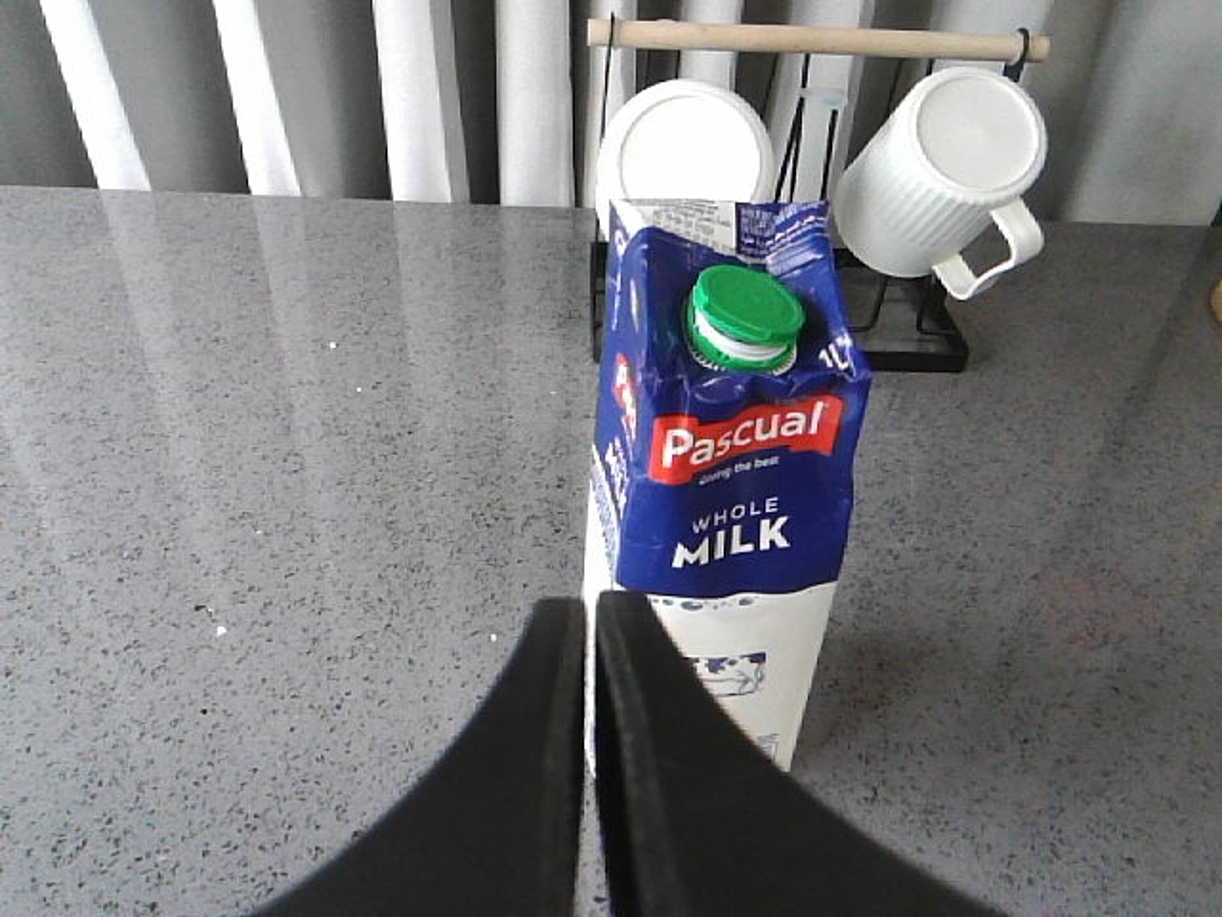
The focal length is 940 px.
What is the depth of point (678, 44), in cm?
50.7
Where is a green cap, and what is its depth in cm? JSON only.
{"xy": [745, 316], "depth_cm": 23.9}
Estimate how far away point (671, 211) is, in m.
0.267
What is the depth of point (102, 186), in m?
0.728
